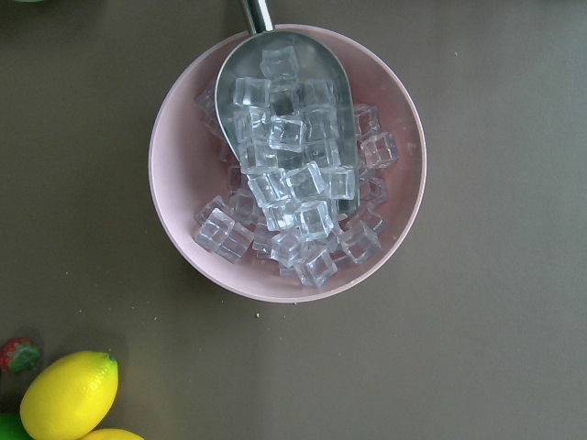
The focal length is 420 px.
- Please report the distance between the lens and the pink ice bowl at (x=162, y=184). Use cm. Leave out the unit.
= 31.6
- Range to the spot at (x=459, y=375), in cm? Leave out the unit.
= 38.8
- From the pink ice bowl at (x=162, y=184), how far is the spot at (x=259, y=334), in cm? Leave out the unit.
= 17.1
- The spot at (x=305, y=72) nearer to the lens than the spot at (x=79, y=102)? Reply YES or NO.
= YES
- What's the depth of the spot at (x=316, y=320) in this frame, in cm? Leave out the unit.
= 39.6
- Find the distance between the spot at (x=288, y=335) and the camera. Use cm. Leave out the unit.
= 39.8
